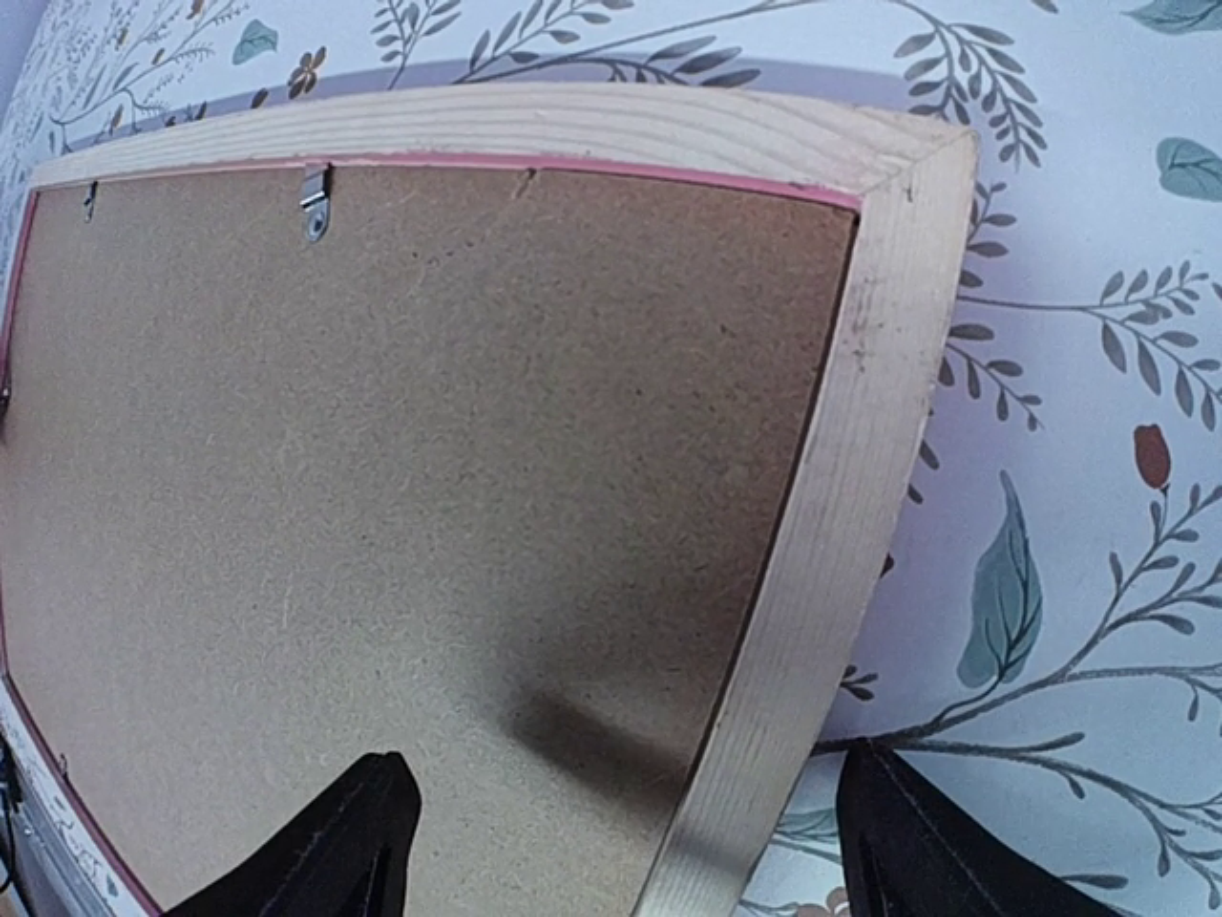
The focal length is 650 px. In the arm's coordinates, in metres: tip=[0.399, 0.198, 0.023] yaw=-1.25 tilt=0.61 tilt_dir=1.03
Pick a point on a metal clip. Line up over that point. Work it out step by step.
Metal clip: pixel (316, 186)
Where the gripper would land: (639, 771)
Gap right in the picture: about -0.074 m
Gap up in the picture: about 0.115 m
Picture right, in the arm's axes = (cos(yaw), sin(yaw)) = (cos(-1.25), sin(-1.25)) = (0.315, -0.949)
Picture up, in the arm's axes = (-sin(yaw), cos(yaw)) = (0.949, 0.315)
Move = gap right * picture right + gap up * picture up = -0.074 * (0.315, -0.949) + 0.115 * (0.949, 0.315) = (0.086, 0.106) m
Target = tip + move = (0.399, 0.198) + (0.086, 0.106) = (0.485, 0.304) m
Distance to move = sqrt(0.086^2 + 0.106^2) = 0.136 m
Lined up before the move (within 0.02 m)? 0.136 >= 0.02, so no
